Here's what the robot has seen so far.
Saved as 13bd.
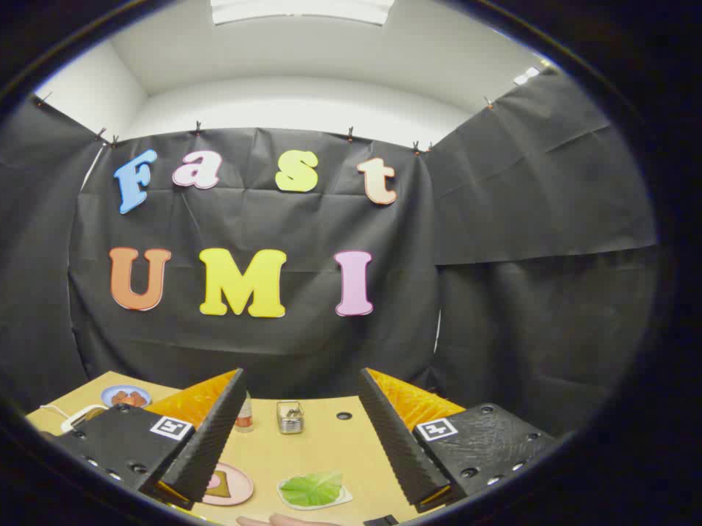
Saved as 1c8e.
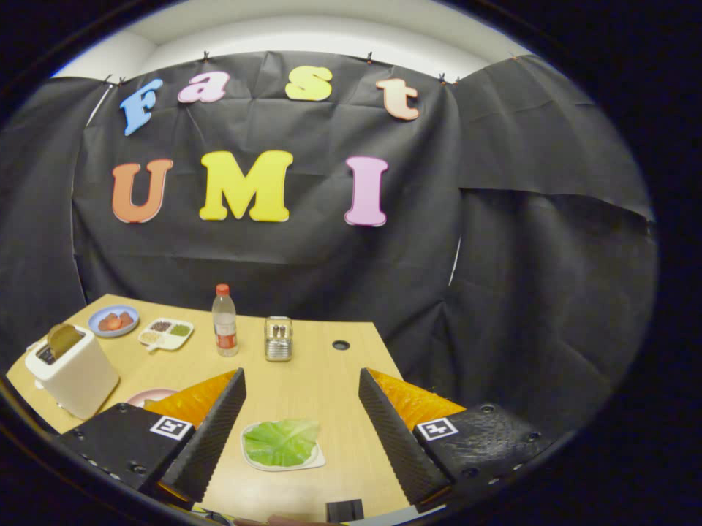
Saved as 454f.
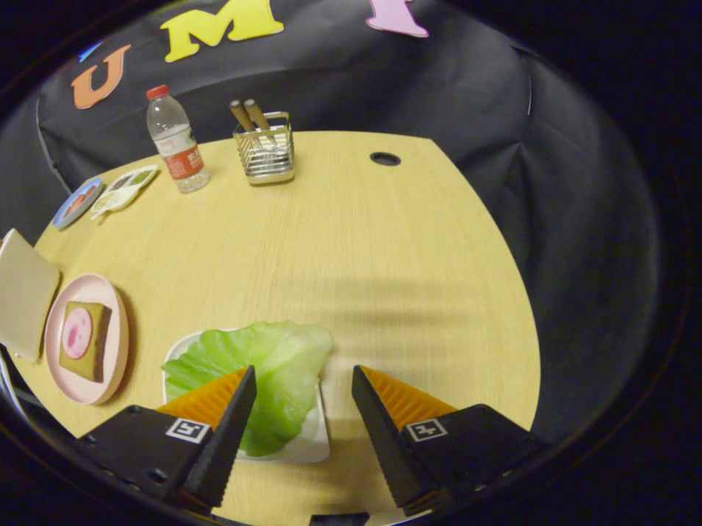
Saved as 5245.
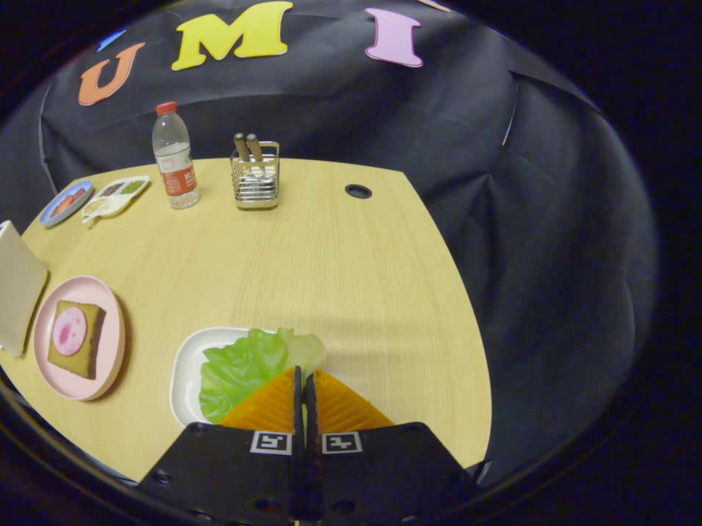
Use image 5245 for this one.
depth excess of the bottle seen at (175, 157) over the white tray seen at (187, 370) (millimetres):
85
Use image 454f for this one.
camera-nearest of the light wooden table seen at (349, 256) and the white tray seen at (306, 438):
white tray
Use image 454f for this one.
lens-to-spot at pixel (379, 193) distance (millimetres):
322
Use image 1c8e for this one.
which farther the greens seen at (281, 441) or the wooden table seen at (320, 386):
wooden table
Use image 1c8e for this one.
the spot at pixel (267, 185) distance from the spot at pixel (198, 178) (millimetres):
277
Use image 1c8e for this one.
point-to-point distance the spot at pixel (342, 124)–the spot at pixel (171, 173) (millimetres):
711
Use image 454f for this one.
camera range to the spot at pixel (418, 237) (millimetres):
272
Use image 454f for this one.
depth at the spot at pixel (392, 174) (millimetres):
356
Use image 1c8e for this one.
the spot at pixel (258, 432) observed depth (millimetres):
300
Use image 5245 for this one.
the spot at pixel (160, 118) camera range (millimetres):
189
